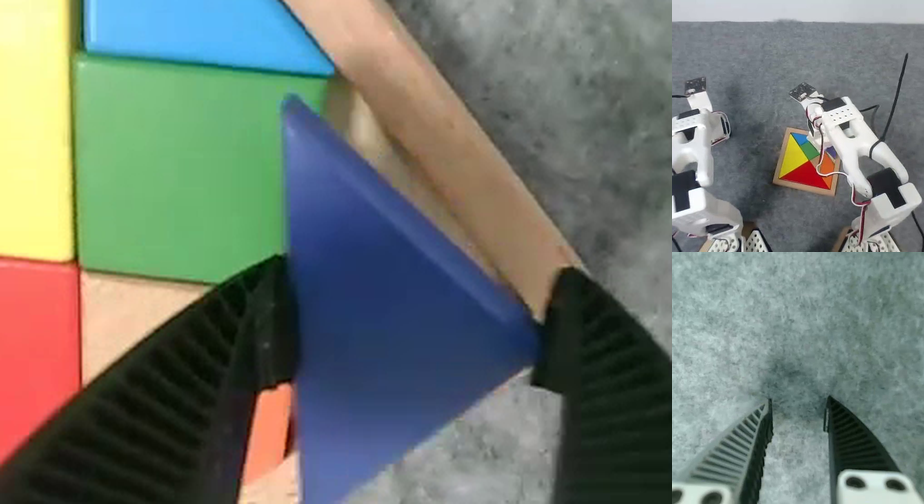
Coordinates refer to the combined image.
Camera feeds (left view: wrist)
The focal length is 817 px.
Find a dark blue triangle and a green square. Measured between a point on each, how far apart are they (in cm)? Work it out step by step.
Dark blue triangle: at (385, 304), depth ≈ 11.9 cm
Green square: at (176, 168), depth ≈ 12.1 cm
Difference across the image ≈ 3.7 cm
Depth difference = 12.1 - 11.9 = 0.2 cm
Total distance = sqrt(difference across the image^2 + depth difference^2) = sqrt(3.7^2 + 0.2^2) = 3.7 cm
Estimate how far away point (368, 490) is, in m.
0.162
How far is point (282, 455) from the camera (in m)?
0.146
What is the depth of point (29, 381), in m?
0.139
